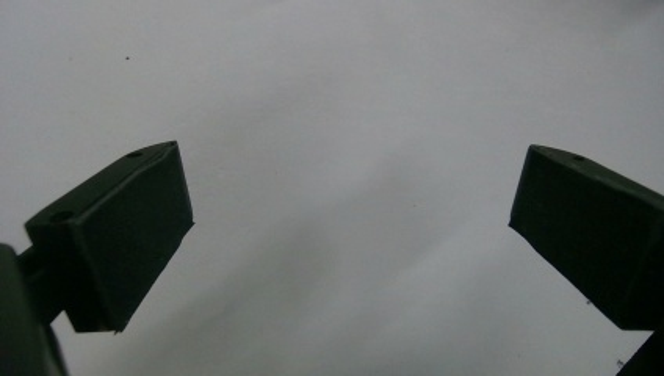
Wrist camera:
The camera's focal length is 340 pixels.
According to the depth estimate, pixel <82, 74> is 17 centimetres from the camera.
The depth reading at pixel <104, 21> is 19 centimetres.
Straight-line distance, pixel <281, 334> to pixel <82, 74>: 16 centimetres.
